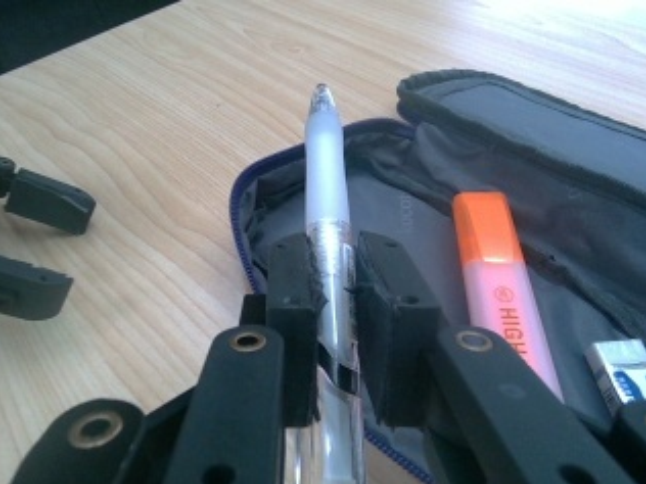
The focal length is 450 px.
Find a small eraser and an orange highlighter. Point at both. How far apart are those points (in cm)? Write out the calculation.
Small eraser: at (628, 372), depth: about 15.7 cm
Orange highlighter: at (491, 266), depth: about 18.1 cm
Gap across the image: about 5.4 cm
Depth gap = 18.1 - 15.7 = 2.4 cm
Total distance = sqrt(gap across the image^2 + depth gap^2) = sqrt(5.4^2 + 2.4^2) = 5.9 cm
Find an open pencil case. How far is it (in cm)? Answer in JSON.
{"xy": [579, 143], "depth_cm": 22.0}
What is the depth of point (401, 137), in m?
0.246
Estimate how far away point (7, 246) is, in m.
0.243
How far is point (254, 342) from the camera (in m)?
0.071
